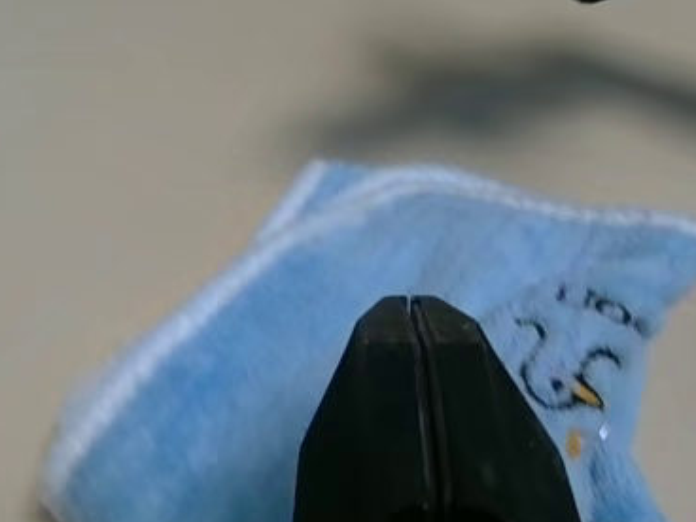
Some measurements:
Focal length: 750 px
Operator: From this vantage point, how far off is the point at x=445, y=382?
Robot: 95 millimeters
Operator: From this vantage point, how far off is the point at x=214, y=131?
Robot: 305 millimeters
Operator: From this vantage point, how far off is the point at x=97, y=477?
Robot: 157 millimeters
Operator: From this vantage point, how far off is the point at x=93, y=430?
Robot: 161 millimeters
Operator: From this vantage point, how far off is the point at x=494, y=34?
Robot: 403 millimeters
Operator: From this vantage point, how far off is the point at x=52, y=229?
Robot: 254 millimeters
